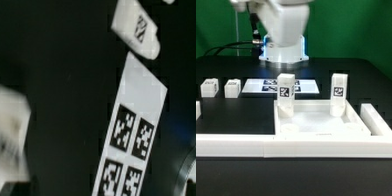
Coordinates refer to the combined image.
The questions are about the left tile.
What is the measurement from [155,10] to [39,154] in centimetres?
24.1

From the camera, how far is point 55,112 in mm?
251

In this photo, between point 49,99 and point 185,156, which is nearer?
point 49,99

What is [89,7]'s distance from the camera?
24.9 cm

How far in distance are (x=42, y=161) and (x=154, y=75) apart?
22.9 cm

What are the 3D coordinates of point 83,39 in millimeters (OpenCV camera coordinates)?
(-21, -48, 254)

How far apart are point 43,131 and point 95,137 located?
9.0cm

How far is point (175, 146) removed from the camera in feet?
1.447

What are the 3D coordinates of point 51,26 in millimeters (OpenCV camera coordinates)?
(-60, -52, 226)

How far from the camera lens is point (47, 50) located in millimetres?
229

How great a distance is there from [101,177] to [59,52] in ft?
0.510

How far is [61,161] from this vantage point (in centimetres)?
27.0

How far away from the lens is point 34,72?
0.226m

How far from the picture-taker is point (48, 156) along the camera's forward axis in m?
0.257

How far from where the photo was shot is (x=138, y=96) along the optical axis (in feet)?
1.104

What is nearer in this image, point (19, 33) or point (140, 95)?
point (19, 33)

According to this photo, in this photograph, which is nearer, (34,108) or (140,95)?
(34,108)
